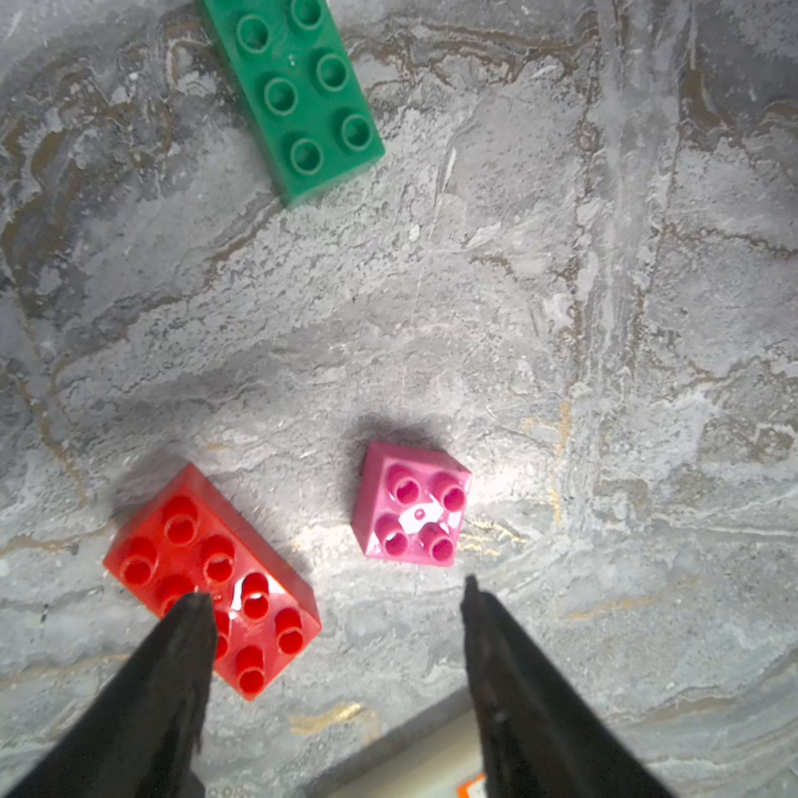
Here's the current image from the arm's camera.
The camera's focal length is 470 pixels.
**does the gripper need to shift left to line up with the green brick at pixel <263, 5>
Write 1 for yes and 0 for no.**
1

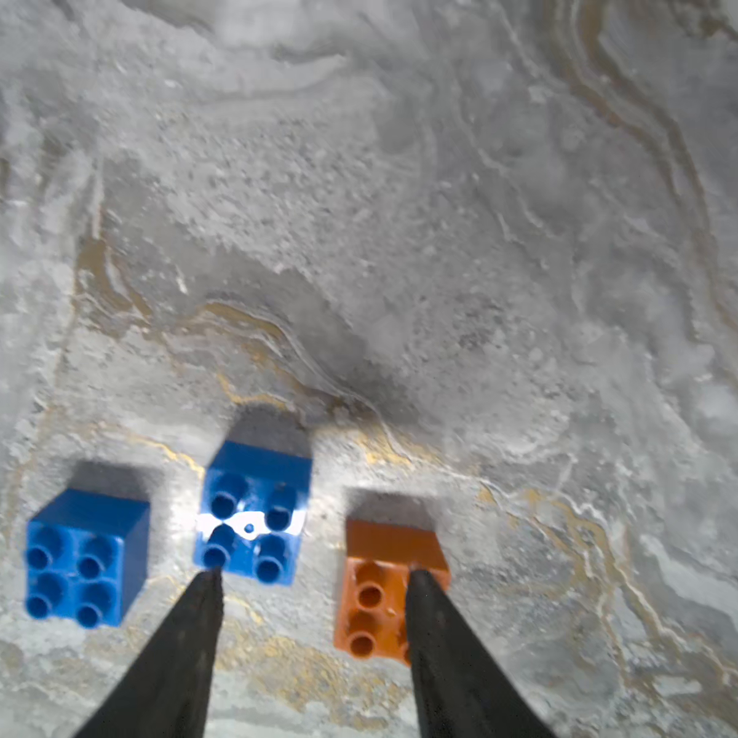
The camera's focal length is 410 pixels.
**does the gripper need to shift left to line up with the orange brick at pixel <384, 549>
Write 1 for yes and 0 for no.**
0

